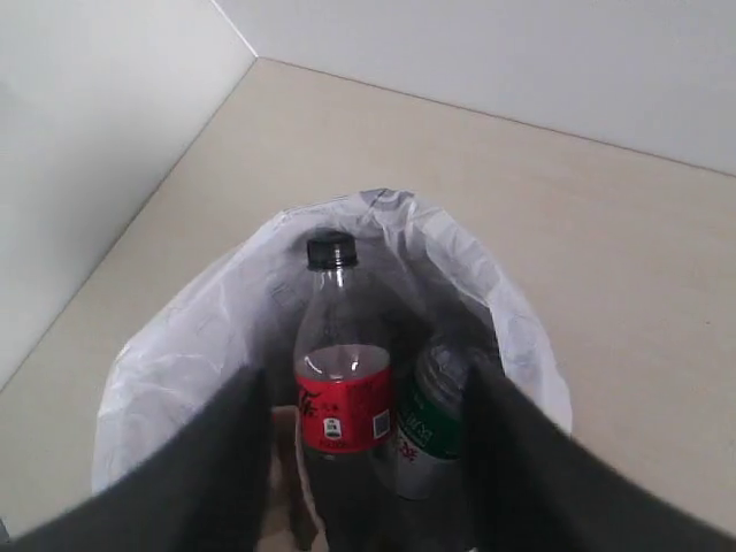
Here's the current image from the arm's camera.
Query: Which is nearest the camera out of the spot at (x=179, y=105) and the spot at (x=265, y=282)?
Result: the spot at (x=265, y=282)
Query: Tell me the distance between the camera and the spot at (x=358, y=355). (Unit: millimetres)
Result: roughly 349 mm
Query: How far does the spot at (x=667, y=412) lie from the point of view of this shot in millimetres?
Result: roughly 434 mm
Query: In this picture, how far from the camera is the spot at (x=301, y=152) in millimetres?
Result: roughly 751 mm
